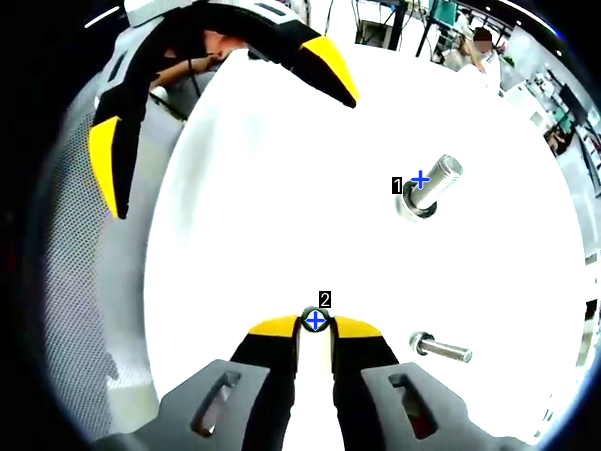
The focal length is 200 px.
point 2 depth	13 cm
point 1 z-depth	17 cm
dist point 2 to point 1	16 cm
